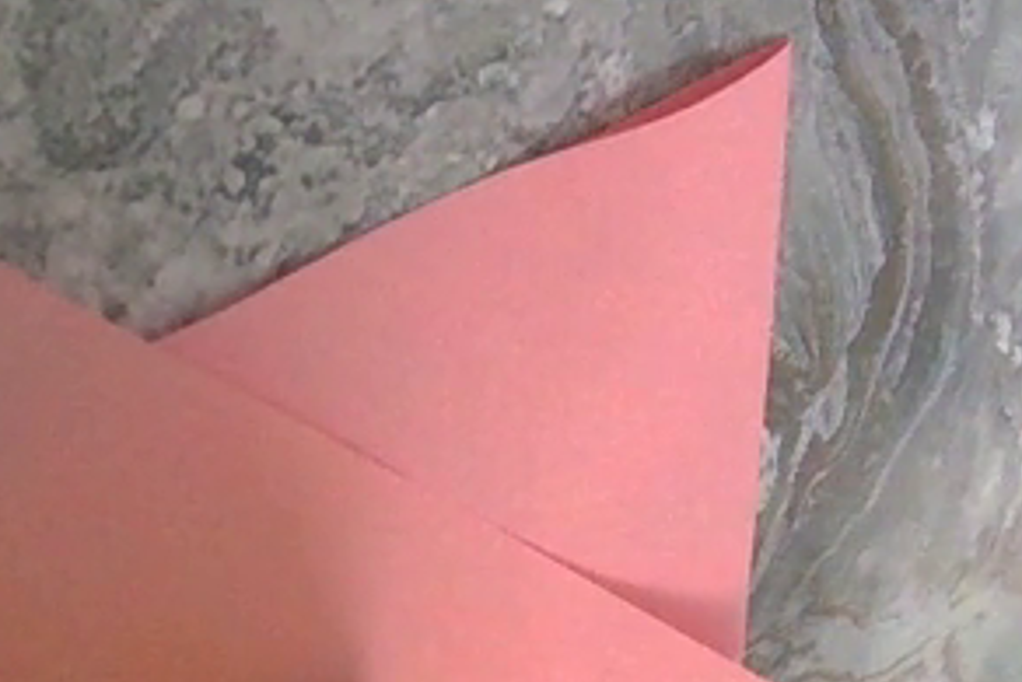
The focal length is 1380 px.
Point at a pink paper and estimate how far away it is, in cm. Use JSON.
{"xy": [540, 344], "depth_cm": 9.0}
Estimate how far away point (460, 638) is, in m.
0.090
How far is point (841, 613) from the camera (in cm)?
15.1
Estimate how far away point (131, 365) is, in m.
0.068
